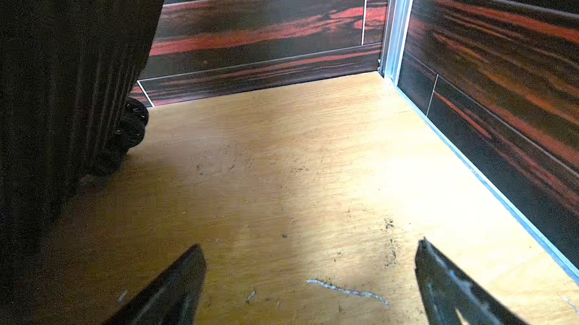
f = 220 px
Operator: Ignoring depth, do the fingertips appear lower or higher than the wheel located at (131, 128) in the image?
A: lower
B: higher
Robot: A
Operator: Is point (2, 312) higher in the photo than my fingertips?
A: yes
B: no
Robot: B
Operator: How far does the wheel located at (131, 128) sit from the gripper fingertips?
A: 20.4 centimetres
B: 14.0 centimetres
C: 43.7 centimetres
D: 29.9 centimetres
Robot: D
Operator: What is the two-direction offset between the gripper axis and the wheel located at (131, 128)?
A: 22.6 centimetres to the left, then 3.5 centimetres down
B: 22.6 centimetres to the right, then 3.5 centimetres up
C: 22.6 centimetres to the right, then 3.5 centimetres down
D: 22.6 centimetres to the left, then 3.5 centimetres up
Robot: A
